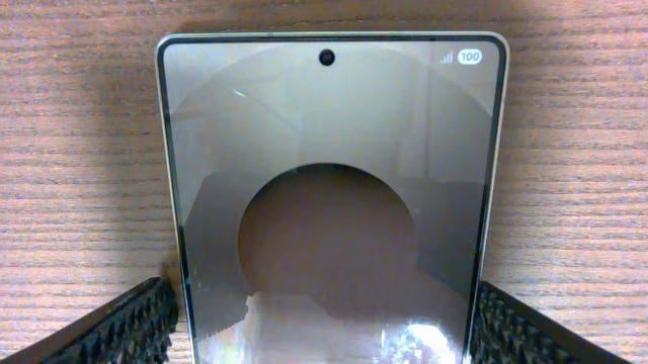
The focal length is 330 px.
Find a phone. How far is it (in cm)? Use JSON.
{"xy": [331, 126], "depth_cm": 7.7}
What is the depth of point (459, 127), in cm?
7.7
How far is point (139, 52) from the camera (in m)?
0.080
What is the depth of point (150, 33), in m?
0.079
